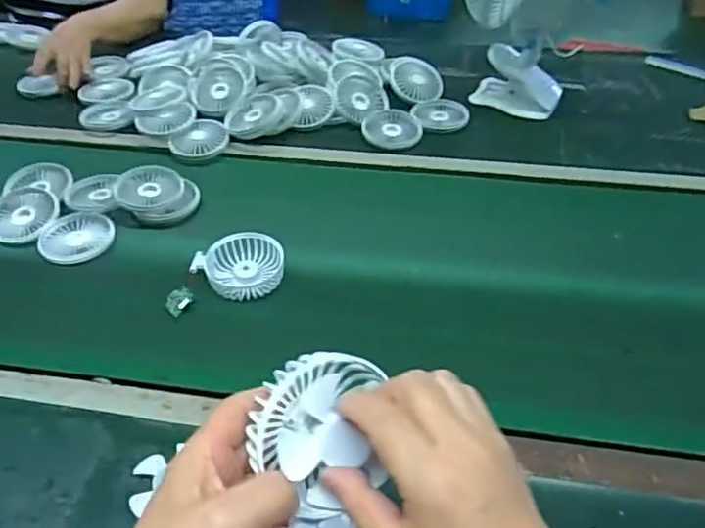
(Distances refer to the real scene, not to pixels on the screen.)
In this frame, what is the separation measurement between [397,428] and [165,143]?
0.78 m

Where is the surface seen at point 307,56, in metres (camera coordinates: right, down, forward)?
(-0.080, -0.373, 1.101)

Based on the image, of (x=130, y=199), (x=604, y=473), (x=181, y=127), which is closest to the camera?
(x=604, y=473)

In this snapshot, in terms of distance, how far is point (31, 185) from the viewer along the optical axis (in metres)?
0.88

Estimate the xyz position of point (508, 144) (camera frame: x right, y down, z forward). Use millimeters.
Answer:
(246, -189, 966)

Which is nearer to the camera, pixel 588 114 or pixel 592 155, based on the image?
pixel 592 155

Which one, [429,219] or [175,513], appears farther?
[429,219]

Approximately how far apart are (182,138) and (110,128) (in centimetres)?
15.5

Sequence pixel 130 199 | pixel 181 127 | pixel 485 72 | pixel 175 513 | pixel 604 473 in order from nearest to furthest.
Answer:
pixel 175 513, pixel 604 473, pixel 130 199, pixel 181 127, pixel 485 72

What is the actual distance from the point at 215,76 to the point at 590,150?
626mm

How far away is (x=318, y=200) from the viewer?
2.941 feet

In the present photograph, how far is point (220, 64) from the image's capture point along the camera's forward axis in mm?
1070

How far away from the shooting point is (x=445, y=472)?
0.932 ft

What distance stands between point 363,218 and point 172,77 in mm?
441

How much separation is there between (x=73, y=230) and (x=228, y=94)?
36.5cm

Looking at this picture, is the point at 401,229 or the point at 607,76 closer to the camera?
the point at 401,229

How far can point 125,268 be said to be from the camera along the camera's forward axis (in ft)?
2.84

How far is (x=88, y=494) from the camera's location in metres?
0.54

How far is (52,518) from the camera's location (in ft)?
1.72

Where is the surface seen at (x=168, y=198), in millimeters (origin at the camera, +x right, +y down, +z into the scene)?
(-258, -93, 862)

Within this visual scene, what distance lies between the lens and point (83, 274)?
89.2 cm

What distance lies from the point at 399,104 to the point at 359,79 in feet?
0.26

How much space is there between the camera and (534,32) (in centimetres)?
98.0
